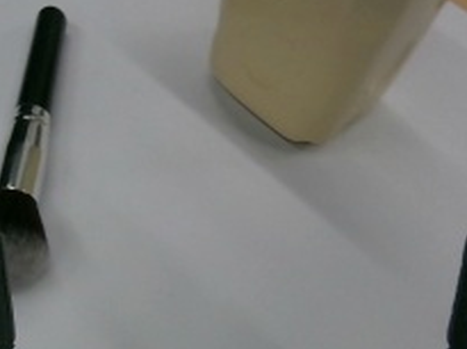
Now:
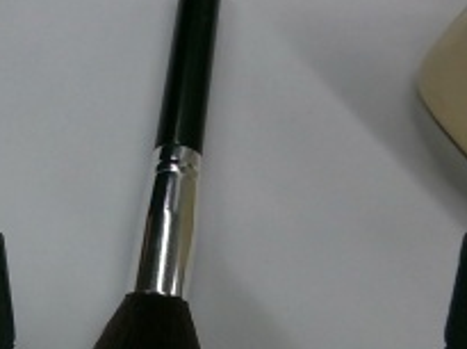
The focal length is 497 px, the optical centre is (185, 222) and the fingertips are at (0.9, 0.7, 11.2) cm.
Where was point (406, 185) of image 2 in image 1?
[208, 133]
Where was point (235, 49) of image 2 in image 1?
[81, 55]
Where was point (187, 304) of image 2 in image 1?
[36, 202]
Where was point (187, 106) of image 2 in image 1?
[40, 80]
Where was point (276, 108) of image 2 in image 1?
[111, 90]
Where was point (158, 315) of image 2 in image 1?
[13, 202]
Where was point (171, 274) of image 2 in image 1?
[25, 183]
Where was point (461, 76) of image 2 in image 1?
[224, 49]
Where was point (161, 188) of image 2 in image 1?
[19, 129]
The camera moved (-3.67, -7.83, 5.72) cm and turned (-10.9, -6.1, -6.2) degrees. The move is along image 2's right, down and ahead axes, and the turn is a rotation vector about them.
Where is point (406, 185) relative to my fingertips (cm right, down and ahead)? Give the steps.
Match in image 1: (208, 133)
Lens distortion: small
Corrected for the turn = (208, 133) rotated by (10.9, 6.1, 6.2) degrees = (280, 35)
Shift in y = 35 − 185 = -150 px
Pixels from centre = 35 − 222 = -187 px
Depth = (focal length × move down − pixels from centre × move ahead) / shift = (497 × (-7.83) − (-187) × 5.72) / (-150) = (-3891.51 − (-1069.64)) / (-150) = -2821.87 / (-150) = 18.8 cm
Right of the camera = (x − centre x) × depth / focal length = (406 − 185) × 18.8 / 497 = 8.4 cm
Down from the camera = (y − centre y) × depth / focal length = (185 − 222) × 18.8 / 497 = -1.4 cm
Offset = (right, down, depth) − fingertips = (8.4, -1.4, 18.8) − (0.9, 0.7, 11.2) = (7.5, -2.1, 7.6) cm
Between the fingers? no
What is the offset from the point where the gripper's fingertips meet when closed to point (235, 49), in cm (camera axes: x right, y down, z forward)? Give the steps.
Match in image 1: (81, 55)
Lens distortion: small
Corrected for the turn = (81, 55) rotated by (10.9, 6.1, 6.2) degrees = (154, -64)
Shift in y = -64 − 49 = -113 px
Pixels from centre = -64 − 222 = -286 px
Depth = (focal length × move down − pixels from centre × move ahead) / shift = (497 × (-7.83) − (-286) × 5.72) / (-113) = (-3891.51 − (-1635.92)) / (-113) = -2255.59 / (-113) = 20.0 cm
Right of the camera = (x − centre x) × depth / focal length = (235 − 185) × 20.0 / 497 = 2.0 cm
Down from the camera = (y − centre y) × depth / focal length = (49 − 222) × 20.0 / 497 = -7.0 cm
Offset = (right, down, depth) − fingertips = (2.0, -7.0, 20.0) − (0.9, 0.7, 11.2) = (1.1, -7.7, 8.8) cm
Between the fingers? no
